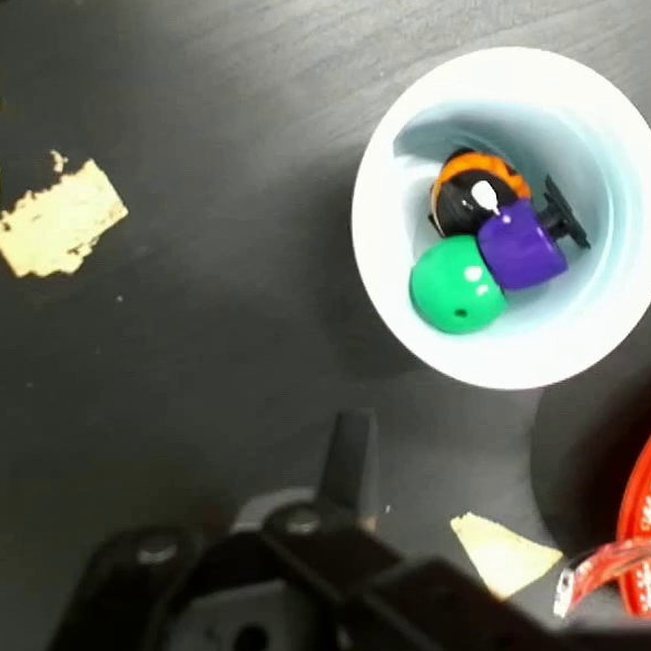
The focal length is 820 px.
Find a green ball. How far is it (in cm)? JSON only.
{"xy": [455, 283], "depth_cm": 27.4}
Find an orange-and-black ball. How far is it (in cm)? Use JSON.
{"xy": [466, 201], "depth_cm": 28.0}
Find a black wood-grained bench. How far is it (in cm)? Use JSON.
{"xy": [257, 79], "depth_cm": 32.5}
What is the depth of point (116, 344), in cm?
33.2
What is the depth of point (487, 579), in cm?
38.4
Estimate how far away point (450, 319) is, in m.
0.28
